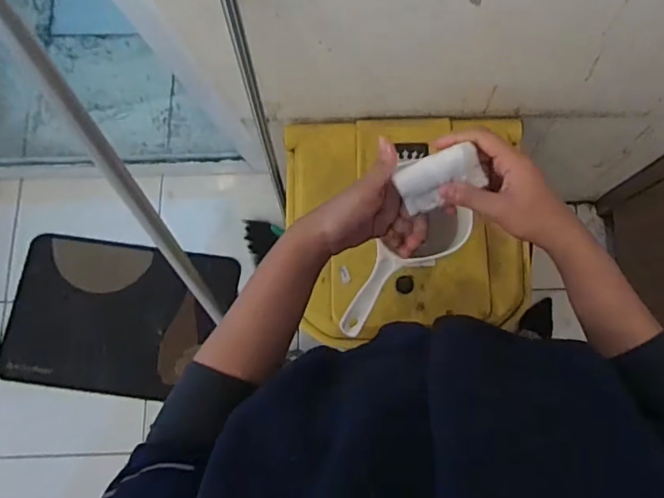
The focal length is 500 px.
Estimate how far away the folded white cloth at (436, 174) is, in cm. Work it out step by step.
Edge pixels: (400, 195), (481, 162)
Actual size ~ 7.6 cm
Size in the image = sqrt((481 - 400)**2 + (195 - 162)**2) = 87 px
Depth = focal length * actual size / size in the image = 500 * 7.6 / 87 = 43.7 cm
